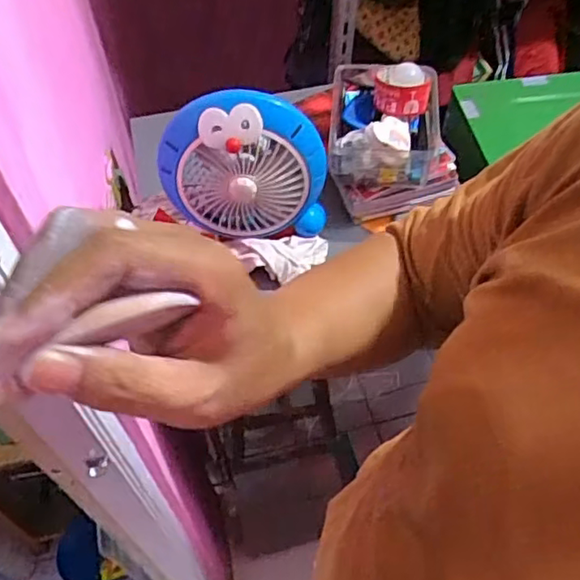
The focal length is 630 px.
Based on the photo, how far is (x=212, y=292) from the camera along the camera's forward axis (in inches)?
9.33

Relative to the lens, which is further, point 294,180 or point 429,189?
point 429,189

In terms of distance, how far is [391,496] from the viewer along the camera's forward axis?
1.342 feet

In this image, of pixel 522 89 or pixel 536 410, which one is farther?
pixel 522 89

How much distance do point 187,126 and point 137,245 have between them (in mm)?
665

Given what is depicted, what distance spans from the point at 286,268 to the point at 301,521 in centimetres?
133.6

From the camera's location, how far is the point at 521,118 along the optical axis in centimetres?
121.4

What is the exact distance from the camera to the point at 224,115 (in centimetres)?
82.1

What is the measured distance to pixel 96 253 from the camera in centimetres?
21.0

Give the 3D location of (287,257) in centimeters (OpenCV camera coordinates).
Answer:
(-0.4, -5.0, 96.0)

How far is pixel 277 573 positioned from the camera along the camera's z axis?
2071mm

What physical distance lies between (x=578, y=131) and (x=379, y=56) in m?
1.413

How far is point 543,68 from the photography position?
1.730m

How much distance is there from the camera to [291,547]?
6.860 feet

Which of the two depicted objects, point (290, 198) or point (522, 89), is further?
point (522, 89)

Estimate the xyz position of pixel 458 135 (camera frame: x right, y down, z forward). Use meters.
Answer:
(0.325, -0.298, 1.195)

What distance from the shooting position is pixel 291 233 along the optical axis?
0.974 m

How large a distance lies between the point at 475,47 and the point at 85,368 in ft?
5.212

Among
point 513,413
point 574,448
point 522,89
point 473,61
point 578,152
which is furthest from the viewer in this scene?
point 473,61

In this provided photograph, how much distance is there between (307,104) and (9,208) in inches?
27.36

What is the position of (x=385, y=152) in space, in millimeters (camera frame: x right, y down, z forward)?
(142, -204, 927)

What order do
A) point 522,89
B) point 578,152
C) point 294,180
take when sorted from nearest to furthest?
1. point 578,152
2. point 294,180
3. point 522,89

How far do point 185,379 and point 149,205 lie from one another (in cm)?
86.0
